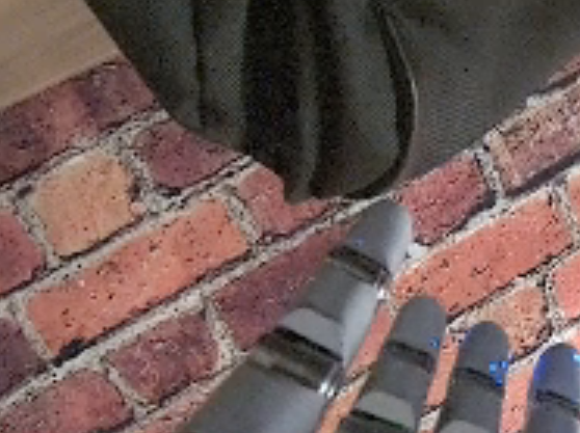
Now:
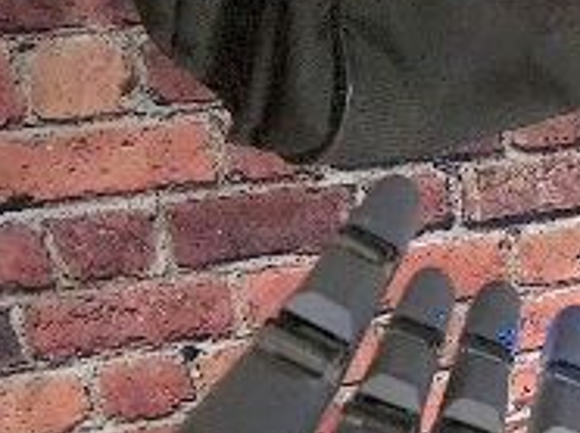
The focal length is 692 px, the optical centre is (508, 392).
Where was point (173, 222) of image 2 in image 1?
[223, 309]
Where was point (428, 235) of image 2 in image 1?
[475, 219]
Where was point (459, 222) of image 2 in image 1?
[502, 194]
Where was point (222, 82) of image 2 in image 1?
[261, 137]
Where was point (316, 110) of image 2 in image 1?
[379, 122]
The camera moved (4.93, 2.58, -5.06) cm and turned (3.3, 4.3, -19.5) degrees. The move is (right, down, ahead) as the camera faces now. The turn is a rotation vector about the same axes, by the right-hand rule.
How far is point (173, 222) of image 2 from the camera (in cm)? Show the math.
Match in image 1: (223, 309)
Lens distortion: small, but non-square pixels can throw off triangulation
Depth by eye ~ 68.9 cm
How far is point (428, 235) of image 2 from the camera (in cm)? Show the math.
Match in image 1: (475, 219)
Lens distortion: small, but non-square pixels can throw off triangulation
Depth by eye ~ 74.7 cm
